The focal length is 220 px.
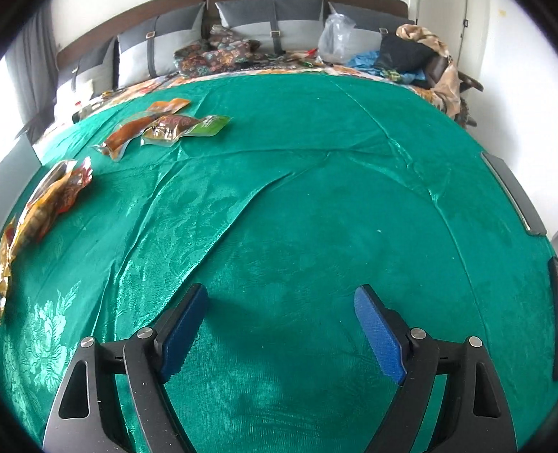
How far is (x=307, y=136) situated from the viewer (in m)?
0.22

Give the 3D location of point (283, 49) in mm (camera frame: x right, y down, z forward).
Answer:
(21, -882, 846)

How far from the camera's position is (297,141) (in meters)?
0.21

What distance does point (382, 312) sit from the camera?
8.2 centimetres

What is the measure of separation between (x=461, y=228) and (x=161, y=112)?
0.41 meters

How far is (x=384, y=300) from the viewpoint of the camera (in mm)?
110

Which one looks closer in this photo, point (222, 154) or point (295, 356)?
point (295, 356)

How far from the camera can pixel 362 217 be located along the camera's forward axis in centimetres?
14.8

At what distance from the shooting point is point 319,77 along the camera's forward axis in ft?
1.30

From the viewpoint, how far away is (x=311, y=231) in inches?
5.56

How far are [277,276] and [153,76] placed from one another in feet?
4.22

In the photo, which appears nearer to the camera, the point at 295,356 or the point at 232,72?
the point at 295,356

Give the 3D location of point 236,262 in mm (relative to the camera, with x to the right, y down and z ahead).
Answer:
(-25, 21, 128)

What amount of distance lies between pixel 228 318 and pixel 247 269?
0.03 m

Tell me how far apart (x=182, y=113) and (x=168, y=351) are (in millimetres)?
319

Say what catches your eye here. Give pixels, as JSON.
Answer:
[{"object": "dark strip", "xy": [516, 192]}]

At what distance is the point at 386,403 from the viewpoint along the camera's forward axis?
0.07m

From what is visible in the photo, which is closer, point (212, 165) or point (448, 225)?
point (448, 225)
